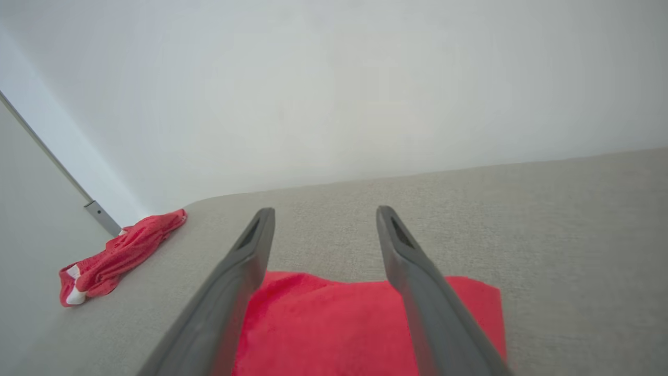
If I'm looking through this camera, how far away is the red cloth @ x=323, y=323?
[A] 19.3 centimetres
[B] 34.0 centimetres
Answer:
A
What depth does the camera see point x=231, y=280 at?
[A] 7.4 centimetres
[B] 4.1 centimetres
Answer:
A
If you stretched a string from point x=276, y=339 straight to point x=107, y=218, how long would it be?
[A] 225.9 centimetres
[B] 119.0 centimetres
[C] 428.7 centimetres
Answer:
B
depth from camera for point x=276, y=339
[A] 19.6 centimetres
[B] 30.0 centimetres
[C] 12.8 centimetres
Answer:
A
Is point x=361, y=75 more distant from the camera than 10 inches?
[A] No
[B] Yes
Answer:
B
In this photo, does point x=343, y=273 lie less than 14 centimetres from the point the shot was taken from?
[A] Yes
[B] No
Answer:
B
